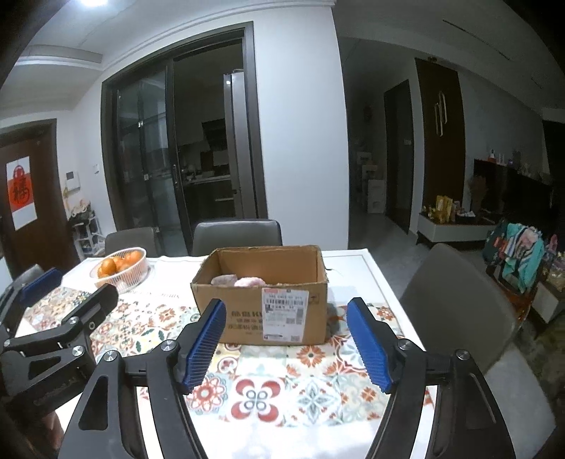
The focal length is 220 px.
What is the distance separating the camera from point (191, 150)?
337.4 cm

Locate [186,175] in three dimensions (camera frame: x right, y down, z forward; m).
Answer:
(-1.768, -1.207, 3.481)

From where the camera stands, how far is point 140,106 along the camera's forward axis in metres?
1.315

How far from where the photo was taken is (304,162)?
1390 millimetres

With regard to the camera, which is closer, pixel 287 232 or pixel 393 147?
pixel 287 232

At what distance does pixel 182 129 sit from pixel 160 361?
4080mm

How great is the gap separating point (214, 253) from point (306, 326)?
24.9cm

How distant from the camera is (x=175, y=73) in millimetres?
1232

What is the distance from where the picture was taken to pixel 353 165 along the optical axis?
139.81 inches

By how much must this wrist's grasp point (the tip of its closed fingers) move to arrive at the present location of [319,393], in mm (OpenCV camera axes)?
(53, 204, 158)

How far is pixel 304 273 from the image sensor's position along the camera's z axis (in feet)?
1.567

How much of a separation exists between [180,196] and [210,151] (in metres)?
2.212

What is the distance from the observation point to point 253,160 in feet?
4.673

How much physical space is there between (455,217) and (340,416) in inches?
97.14

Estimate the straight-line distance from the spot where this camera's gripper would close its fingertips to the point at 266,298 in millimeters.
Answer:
217

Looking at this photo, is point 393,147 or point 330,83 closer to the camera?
point 330,83

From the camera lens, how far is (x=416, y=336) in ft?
1.165

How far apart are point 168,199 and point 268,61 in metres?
1.370

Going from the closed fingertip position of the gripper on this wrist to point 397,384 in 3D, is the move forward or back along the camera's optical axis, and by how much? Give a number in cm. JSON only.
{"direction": "back", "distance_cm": 6.9}

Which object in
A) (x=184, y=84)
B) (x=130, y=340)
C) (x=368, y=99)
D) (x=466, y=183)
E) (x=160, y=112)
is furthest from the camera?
(x=368, y=99)

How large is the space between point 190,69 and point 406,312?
10.796ft

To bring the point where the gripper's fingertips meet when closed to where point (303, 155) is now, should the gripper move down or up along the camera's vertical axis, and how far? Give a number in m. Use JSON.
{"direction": "up", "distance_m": 0.620}

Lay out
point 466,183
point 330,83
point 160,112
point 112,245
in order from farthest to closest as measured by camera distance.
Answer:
point 466,183, point 160,112, point 330,83, point 112,245

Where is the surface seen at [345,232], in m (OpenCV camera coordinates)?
(0.443, -0.079, 1.579)

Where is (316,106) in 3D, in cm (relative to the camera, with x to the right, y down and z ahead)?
(20.2, -90.2, 122.5)

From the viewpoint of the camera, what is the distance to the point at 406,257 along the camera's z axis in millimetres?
2075

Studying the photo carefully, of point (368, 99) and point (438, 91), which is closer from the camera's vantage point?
point (438, 91)
